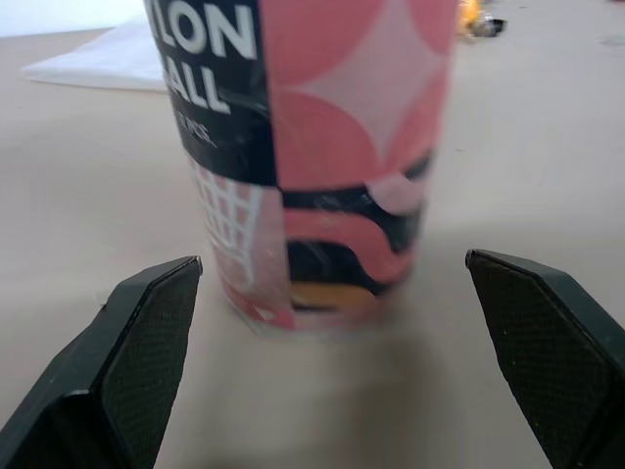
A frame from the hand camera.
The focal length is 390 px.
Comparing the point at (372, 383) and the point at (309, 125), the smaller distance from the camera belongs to the point at (309, 125).
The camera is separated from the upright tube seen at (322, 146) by 8.4 cm.
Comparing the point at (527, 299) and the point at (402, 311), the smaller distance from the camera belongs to the point at (527, 299).
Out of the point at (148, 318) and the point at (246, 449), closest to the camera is the point at (148, 318).
